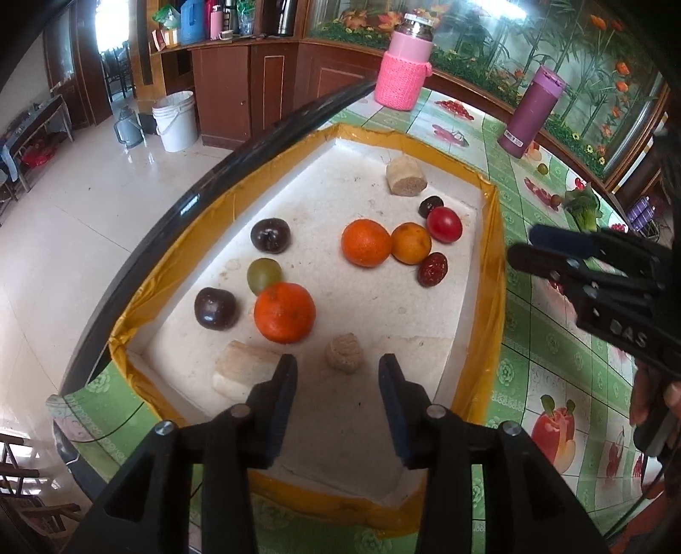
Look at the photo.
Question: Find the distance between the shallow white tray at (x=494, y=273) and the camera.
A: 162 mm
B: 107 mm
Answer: A: 162 mm

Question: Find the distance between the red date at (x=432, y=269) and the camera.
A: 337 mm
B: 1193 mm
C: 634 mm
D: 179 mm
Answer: D: 179 mm

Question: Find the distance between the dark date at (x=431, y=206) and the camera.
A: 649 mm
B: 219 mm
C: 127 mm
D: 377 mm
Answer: B: 219 mm

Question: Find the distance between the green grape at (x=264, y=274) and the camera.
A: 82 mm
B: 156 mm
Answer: B: 156 mm

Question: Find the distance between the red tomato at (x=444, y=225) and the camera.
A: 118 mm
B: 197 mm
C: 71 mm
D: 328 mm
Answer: B: 197 mm

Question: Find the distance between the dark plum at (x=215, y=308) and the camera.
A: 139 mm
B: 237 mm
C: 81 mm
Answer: A: 139 mm

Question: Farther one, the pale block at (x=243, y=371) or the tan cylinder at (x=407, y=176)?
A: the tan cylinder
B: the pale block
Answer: A: the tan cylinder

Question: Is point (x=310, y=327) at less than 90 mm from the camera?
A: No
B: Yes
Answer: A: No

